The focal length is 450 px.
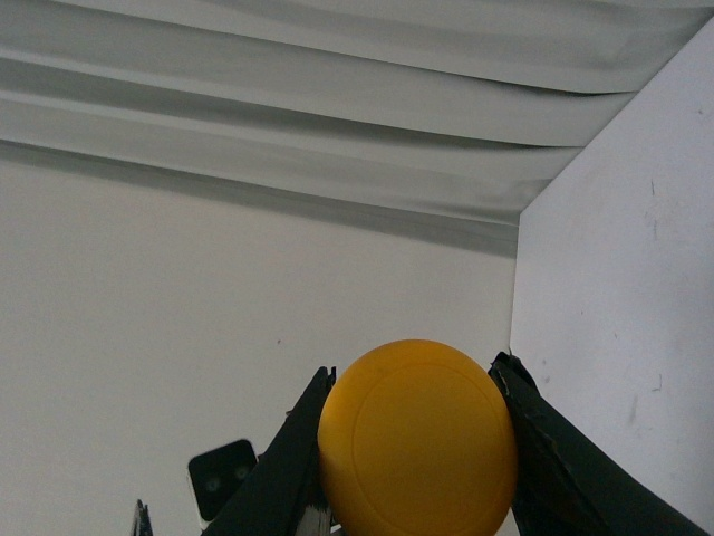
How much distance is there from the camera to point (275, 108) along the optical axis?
0.595m

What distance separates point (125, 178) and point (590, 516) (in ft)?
3.102

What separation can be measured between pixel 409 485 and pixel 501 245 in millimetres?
833

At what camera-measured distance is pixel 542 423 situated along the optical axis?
0.080 metres

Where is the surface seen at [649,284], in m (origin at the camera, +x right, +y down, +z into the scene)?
(0.308, 0.011, 0.464)

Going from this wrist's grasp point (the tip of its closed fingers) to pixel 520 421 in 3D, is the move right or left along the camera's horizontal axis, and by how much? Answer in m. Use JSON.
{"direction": "right", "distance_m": 0.023}

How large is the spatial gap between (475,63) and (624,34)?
0.481 ft

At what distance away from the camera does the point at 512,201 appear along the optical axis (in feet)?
2.623

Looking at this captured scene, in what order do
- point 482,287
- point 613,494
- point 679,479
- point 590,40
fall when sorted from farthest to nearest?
point 482,287, point 590,40, point 679,479, point 613,494

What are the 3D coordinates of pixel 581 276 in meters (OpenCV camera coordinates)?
(0.305, 0.004, 0.603)

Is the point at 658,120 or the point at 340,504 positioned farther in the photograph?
the point at 658,120

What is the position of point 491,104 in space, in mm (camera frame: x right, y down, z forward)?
(168, -212, 555)

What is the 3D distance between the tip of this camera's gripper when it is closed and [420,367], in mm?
21

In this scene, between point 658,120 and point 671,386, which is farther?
point 658,120

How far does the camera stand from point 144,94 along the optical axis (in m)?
0.598

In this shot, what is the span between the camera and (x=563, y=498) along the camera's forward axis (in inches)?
2.86

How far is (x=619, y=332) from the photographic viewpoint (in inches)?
19.81

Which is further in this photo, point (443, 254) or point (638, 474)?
point (443, 254)

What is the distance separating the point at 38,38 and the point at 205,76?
0.196 meters

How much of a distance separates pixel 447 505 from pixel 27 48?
70.4 centimetres

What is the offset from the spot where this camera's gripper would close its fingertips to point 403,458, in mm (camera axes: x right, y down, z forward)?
(0, 8, -27)

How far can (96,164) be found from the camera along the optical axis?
0.852 meters

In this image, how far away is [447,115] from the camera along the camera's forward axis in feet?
1.893

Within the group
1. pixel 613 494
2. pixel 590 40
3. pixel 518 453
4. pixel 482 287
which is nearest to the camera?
pixel 613 494

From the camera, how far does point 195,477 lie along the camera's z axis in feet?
0.781

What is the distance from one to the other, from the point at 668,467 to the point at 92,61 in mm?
768

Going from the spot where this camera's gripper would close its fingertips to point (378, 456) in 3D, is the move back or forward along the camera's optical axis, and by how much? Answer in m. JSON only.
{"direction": "back", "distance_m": 0.027}
